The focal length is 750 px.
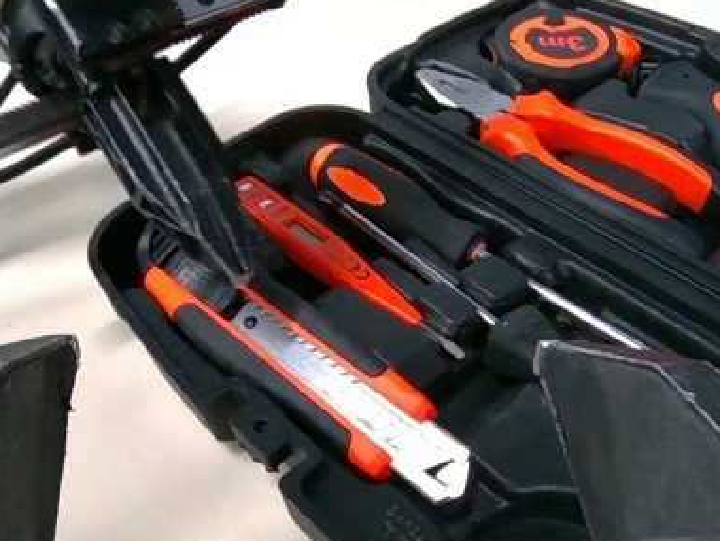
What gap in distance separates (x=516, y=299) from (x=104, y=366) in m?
0.150

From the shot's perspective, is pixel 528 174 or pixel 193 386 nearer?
pixel 193 386

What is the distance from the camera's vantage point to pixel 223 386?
238 mm

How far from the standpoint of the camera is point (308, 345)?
24.6 cm

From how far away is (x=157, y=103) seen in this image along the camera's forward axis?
249 millimetres

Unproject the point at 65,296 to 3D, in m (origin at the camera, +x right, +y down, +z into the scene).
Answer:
(-0.121, 0.010, 0.296)

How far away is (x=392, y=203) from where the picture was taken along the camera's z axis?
299mm

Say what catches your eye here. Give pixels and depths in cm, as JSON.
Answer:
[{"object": "knife", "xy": [305, 354], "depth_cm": 24.4}]

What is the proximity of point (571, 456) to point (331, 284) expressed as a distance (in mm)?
184

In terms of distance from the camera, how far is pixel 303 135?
33.8 centimetres

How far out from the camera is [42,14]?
0.229 m

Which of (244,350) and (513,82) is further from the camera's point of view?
(513,82)

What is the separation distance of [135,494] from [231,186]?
4.23 inches

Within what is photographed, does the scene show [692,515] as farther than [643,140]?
No

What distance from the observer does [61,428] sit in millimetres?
90

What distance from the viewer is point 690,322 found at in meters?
0.254

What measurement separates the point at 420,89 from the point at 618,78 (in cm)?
8.8

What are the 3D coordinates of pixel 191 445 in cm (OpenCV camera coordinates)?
(-5.7, 5.9, 24.7)
